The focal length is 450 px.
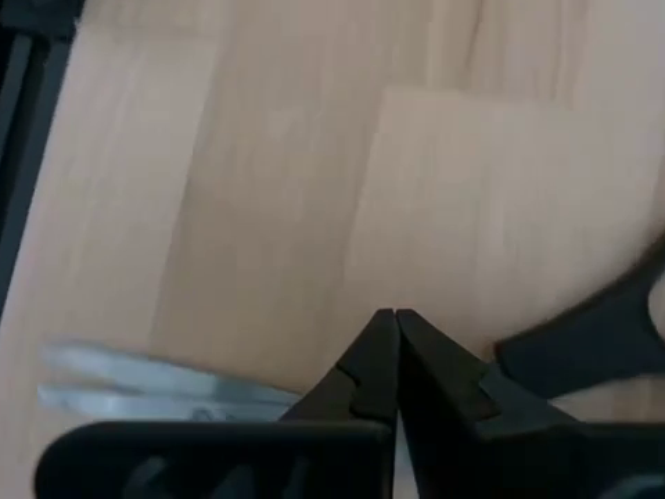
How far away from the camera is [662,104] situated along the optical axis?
0.372 feet

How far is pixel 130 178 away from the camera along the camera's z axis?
0.13m

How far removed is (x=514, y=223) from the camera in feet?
0.38

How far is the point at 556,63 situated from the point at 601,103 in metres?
0.02

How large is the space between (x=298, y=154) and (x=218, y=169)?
0.02m

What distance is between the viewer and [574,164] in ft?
0.38

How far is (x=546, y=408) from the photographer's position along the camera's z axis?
0.195ft

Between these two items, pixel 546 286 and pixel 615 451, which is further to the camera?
pixel 546 286

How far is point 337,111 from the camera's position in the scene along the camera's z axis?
0.12 metres

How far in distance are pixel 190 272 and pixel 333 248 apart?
0.131 ft

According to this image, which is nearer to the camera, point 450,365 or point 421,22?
point 450,365

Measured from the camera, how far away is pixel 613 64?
0.380ft

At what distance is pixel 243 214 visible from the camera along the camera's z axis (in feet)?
0.41

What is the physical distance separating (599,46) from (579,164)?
1.28 inches

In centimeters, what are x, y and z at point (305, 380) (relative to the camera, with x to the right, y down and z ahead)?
(-0.7, 3.5, 12.0)

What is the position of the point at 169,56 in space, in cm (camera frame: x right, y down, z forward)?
(-4.6, -5.5, 12.9)

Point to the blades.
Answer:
[142, 395]

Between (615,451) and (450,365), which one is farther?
(450,365)
